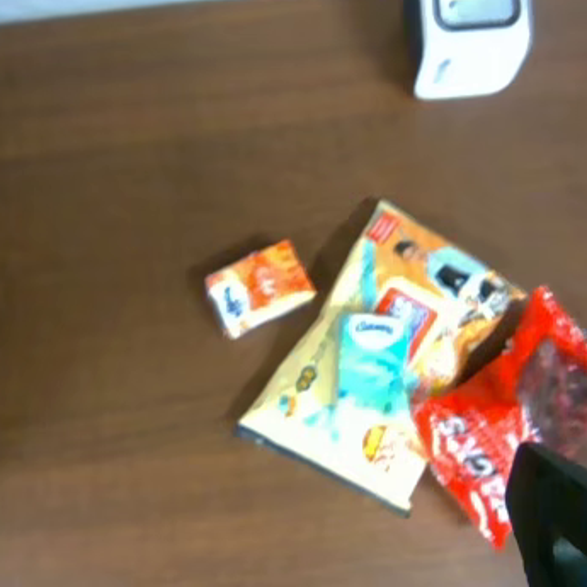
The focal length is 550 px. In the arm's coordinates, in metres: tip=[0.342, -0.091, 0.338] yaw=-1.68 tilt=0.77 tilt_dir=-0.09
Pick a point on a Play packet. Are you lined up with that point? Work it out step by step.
Play packet: pixel (412, 279)
Going straight down, the gripper lands at: (246, 463)
Offset right in the image ≈ 0.128 m
Offset up in the image ≈ 0.136 m
Image right, in the arm's axes = (cos(yaw), sin(yaw)) = (cos(-1.68), sin(-1.68)) = (-0.109, -0.994)
Image up, in the arm's axes = (-sin(yaw), cos(yaw)) = (0.994, -0.109)
Move = offset right · image right + offset up · image up = 0.128 · (-0.109, -0.994) + 0.136 · (0.994, -0.109) = (0.121, -0.142) m
Target = tip + move = (0.342, -0.091) + (0.121, -0.142) = (0.463, -0.233) m
Length of the move = √(0.121² + (-0.142)²) = 0.187 m
Lined up (within 0.02 m)? 0.187 ≥ 0.02, so no
